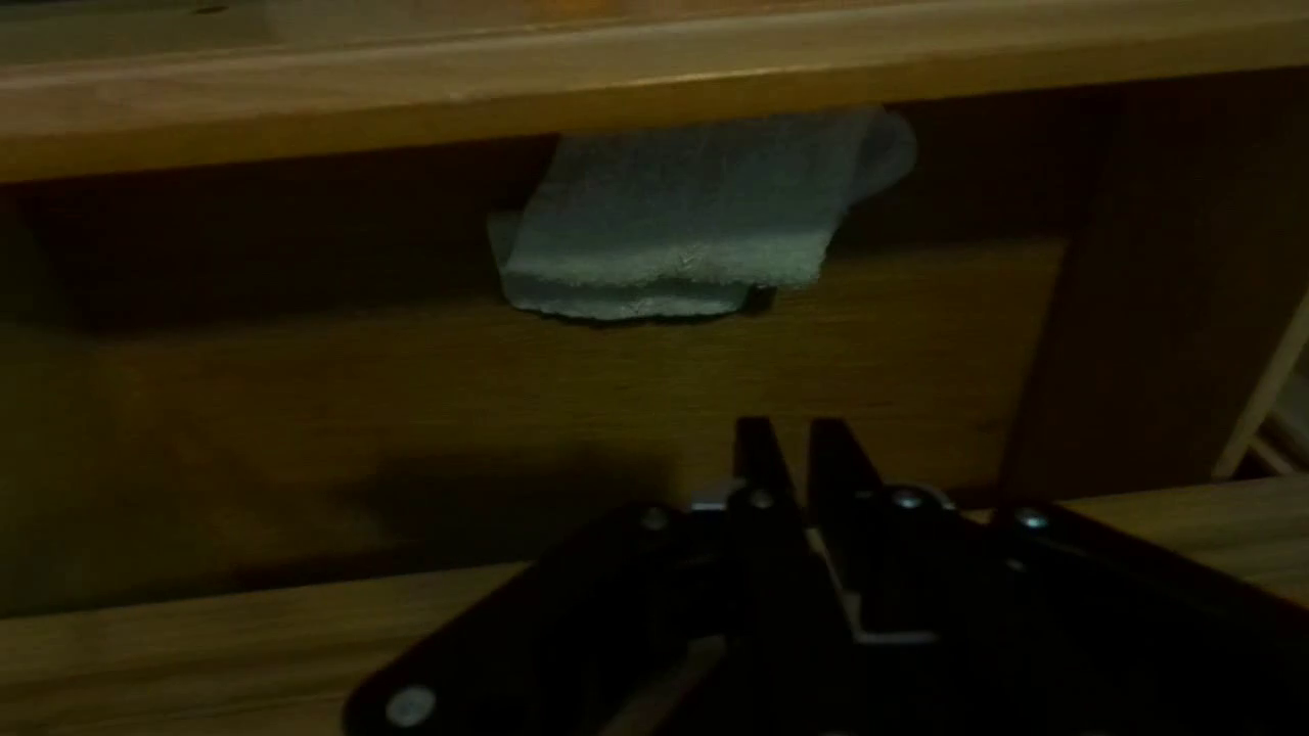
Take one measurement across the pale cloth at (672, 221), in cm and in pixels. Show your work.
Physical size ≈ 15.1 cm
Edge pixels: (490, 240), (854, 204)
Size in pixels = √((854 − 490)² + (240 − 204)²) = 366 px
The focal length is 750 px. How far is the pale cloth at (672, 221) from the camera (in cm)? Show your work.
Depth = focal length × physical size ÷ size in pixels = 750 × 15.1 ÷ 366 = 30.9 cm
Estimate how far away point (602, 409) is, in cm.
40.1
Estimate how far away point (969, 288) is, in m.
0.378
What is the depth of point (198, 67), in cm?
17.9
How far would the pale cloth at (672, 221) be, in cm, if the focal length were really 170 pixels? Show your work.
Depth = focal length × physical size ÷ size in pixels = 170 × 15.1 ÷ 366 = 7.0 cm
